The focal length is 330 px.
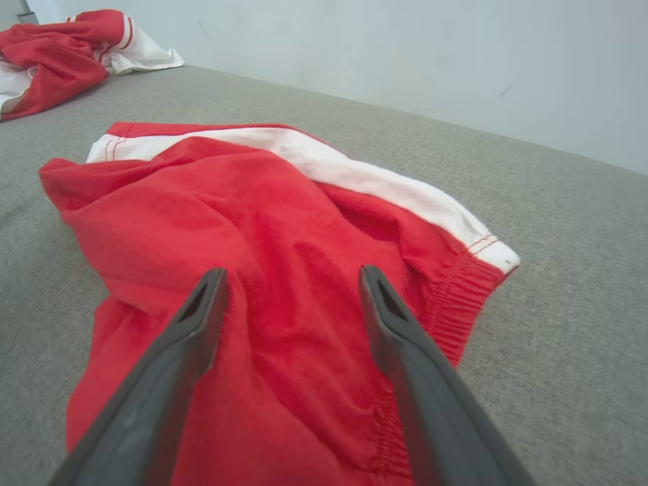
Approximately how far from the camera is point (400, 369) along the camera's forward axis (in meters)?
0.075

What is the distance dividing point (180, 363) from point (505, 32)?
0.522 metres

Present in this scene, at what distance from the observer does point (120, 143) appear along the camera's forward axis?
9.15 inches

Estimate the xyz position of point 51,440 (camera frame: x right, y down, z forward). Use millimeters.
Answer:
(-122, 88, 131)

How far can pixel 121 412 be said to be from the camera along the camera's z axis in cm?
5.8

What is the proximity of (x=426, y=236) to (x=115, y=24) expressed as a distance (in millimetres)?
505

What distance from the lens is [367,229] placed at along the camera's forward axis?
0.557 feet

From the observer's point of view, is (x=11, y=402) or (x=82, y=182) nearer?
(x=11, y=402)

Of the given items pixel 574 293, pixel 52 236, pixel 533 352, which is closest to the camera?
pixel 533 352

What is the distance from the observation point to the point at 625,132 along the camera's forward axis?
1.359 feet

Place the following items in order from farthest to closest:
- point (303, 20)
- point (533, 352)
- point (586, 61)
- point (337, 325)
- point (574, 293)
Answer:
1. point (303, 20)
2. point (586, 61)
3. point (574, 293)
4. point (533, 352)
5. point (337, 325)

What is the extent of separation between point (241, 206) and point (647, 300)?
0.708 feet

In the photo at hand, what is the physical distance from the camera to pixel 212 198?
0.525ft

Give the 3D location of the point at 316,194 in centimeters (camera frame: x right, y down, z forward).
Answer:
(-0.4, -2.4, 16.9)

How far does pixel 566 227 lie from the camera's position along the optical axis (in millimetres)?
217

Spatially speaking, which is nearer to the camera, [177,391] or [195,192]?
[177,391]

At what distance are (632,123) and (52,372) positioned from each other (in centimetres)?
59.7

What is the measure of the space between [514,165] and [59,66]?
0.456 meters

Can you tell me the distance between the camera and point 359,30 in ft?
1.697

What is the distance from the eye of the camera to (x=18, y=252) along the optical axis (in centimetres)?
20.6

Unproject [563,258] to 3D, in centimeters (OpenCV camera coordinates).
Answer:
(13.7, 0.9, 19.6)

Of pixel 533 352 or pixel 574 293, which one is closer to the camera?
pixel 533 352

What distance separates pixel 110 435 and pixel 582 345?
0.188m
